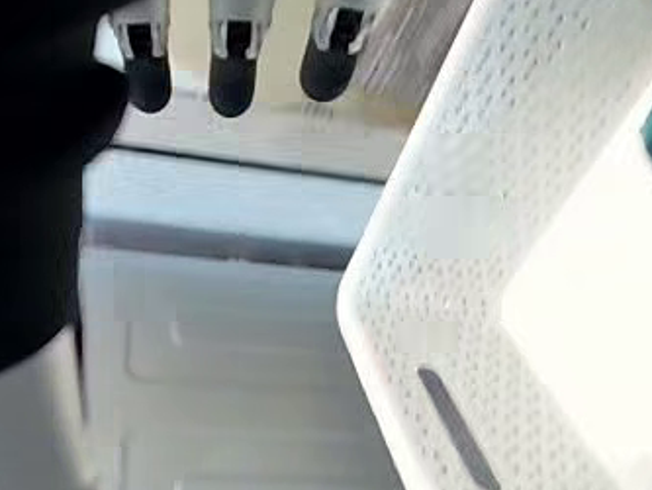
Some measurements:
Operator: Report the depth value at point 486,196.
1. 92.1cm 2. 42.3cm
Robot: 2.
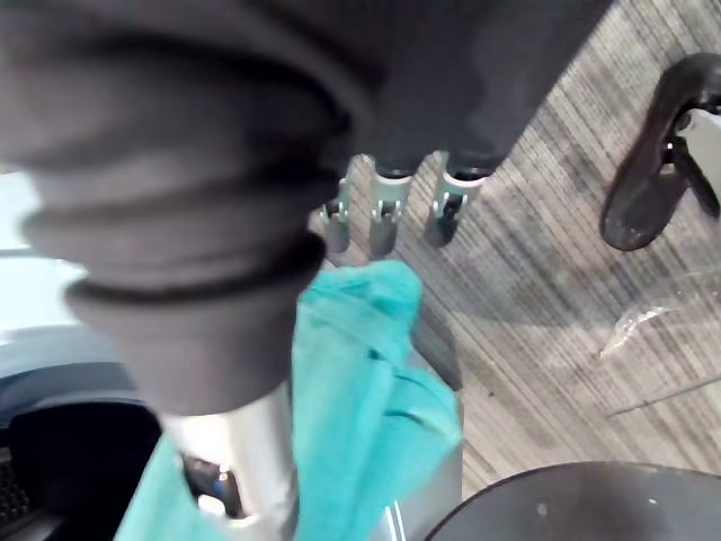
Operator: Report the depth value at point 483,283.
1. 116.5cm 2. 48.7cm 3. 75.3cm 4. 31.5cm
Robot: 2.
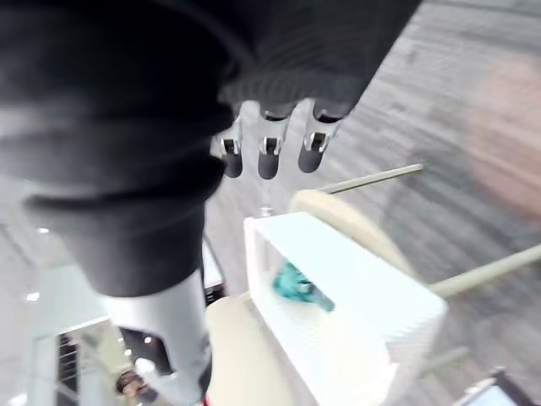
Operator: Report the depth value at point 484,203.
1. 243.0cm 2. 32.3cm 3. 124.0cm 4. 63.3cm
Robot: 4.
